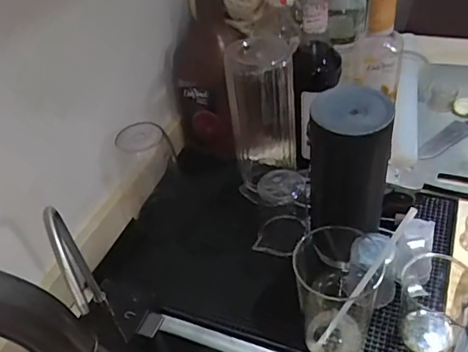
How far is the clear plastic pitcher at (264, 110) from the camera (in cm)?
69.1
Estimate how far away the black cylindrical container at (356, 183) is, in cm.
55.5
